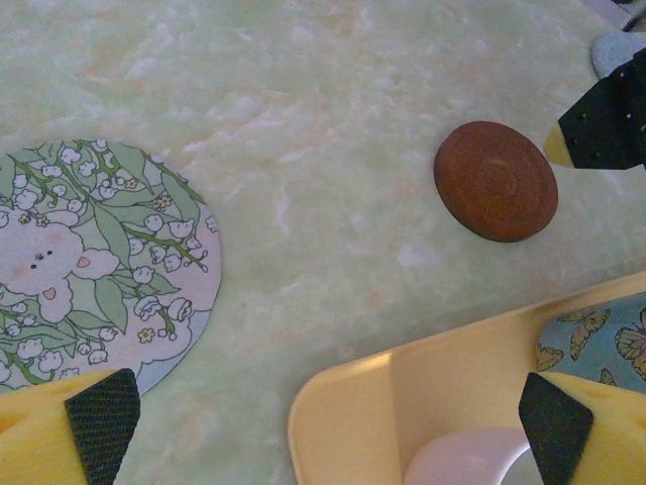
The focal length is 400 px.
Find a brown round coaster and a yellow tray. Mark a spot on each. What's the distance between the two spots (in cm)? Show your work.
Brown round coaster: at (495, 179), depth ≈ 32.5 cm
Yellow tray: at (368, 411), depth ≈ 24.6 cm
Gap across the image ≈ 19.3 cm
Depth gap = 32.5 − 24.6 = 7.9 cm
Total distance = √(gap across the image² + depth gap²) = √(19.3² + 7.9²) = 20.9 cm
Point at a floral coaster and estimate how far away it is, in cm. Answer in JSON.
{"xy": [111, 263], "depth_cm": 24.6}
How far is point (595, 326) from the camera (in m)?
0.237
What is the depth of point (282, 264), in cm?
27.2
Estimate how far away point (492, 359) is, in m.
0.276
